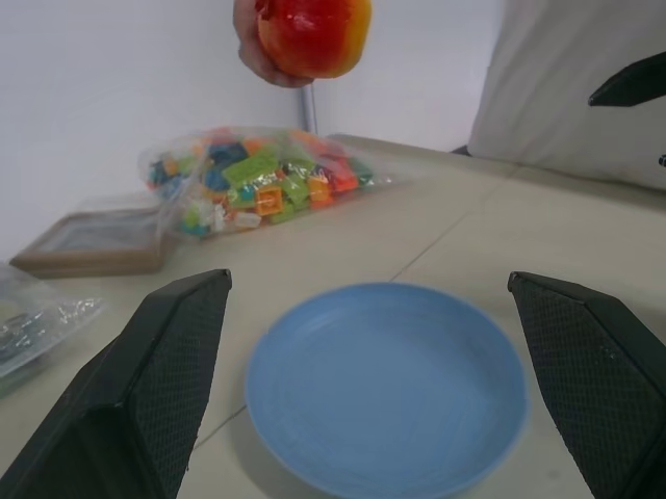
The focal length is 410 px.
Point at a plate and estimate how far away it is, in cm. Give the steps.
Pixel: (387, 390)
Edge pixels: (246, 391), (526, 391)
Apparent size = 526 - 246 = 280 px
Real size: about 18.8 cm
Depth = focal length * real size / apparent size = 410 * 18.8 / 280 = 27.5 cm
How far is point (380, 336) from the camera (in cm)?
35.0
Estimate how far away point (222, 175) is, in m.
0.54
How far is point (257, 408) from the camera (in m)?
0.28
